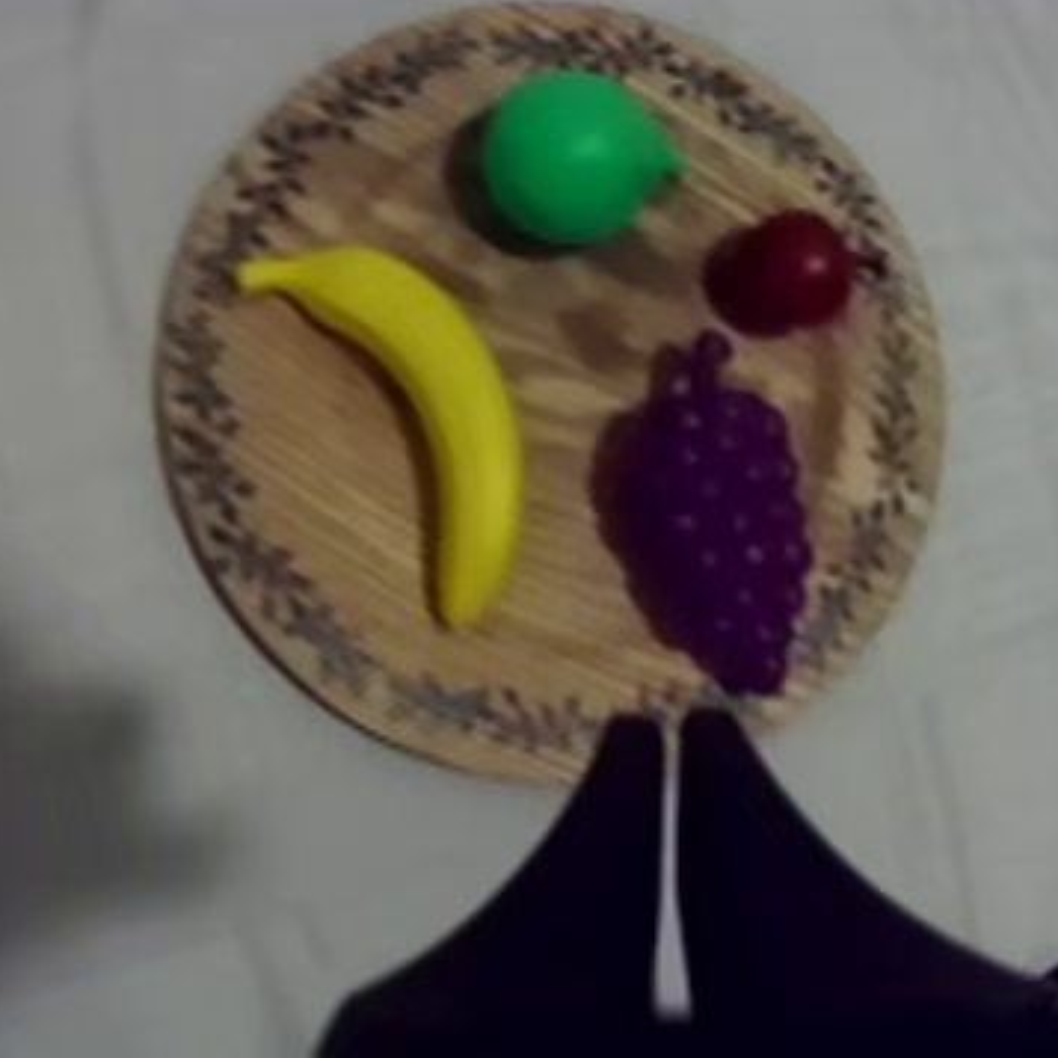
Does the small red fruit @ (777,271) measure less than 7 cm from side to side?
Yes
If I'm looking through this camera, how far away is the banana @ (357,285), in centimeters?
39.8 cm
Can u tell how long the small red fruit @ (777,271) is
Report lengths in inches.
2.4 in
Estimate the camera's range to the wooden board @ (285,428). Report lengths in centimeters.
40.9 cm
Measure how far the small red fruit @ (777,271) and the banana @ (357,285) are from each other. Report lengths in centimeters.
16.4 cm
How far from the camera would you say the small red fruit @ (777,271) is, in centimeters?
44.7 cm
